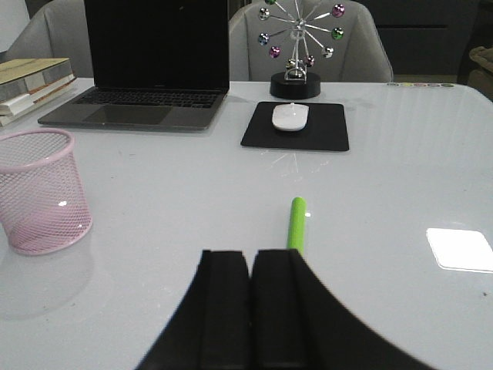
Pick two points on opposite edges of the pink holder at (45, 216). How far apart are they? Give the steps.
Real size: about 12.7 cm
Opposite edges: (26, 131), (52, 251)
Size in the image = sqrt((52 - 26)^2 + (251 - 131)^2) = 123 px
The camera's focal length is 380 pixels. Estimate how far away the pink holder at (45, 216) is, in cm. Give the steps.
Distance from the camera = focal length * real size / size in the image = 380 * 12.7 / 123 = 39.2 cm
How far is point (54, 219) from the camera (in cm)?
36.6
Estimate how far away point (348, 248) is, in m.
0.371
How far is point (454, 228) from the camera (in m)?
0.394
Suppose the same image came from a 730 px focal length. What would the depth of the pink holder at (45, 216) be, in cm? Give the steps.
Distance from the camera = focal length * real size / size in the image = 730 * 12.7 / 123 = 75.4 cm
